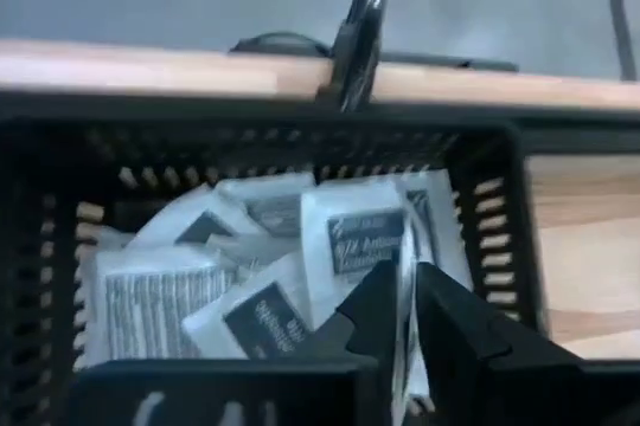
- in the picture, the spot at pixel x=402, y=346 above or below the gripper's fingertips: Below.
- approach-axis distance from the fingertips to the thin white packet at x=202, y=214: 35mm.
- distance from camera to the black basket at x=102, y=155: 127mm.
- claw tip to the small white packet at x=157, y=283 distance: 87mm.
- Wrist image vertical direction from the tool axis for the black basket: Up.
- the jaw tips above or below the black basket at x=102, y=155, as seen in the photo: Below.
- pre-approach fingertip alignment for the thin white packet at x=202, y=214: Left by 73mm; up by 8mm.
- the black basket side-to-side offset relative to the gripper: Left by 101mm.
